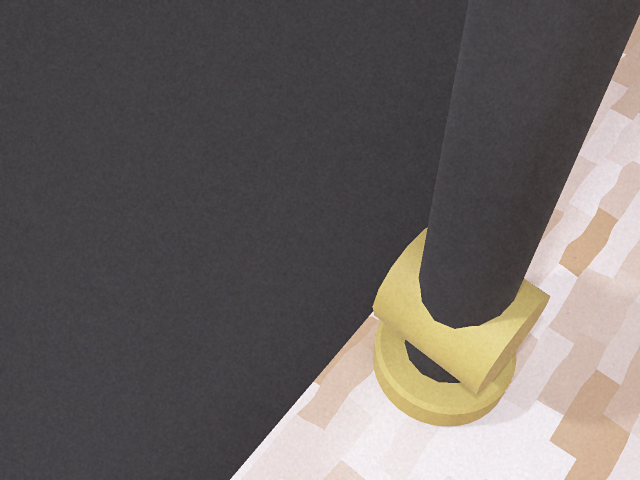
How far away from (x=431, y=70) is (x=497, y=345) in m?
1.591

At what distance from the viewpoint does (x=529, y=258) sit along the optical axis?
0.441 meters

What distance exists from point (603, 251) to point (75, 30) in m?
1.767

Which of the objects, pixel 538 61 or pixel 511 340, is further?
pixel 511 340

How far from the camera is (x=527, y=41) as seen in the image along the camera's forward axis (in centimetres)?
28.3

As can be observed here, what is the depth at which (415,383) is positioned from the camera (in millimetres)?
580

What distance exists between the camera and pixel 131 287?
1.576 meters

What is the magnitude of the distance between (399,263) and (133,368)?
1071mm

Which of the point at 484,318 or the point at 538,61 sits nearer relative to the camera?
the point at 538,61

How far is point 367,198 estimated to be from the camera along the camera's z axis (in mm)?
1723

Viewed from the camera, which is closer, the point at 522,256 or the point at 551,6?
the point at 551,6

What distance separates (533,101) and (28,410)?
134.9 centimetres

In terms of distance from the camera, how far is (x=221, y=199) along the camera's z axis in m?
1.716

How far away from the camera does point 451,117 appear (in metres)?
0.362

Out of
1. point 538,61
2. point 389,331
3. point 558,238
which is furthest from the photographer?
point 558,238

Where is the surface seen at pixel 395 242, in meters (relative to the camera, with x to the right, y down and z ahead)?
(0.172, 0.006, 1.653)

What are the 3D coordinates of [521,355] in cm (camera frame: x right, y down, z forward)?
(17.6, 10.1, 63.3)

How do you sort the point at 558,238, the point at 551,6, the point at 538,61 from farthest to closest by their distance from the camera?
the point at 558,238, the point at 538,61, the point at 551,6

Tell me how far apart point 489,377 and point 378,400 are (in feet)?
0.382

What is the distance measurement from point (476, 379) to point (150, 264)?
1208mm

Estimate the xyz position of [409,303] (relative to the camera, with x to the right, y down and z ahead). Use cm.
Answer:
(6.4, 4.5, 51.8)

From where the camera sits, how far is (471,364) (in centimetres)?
50.2

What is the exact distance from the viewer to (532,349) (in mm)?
637
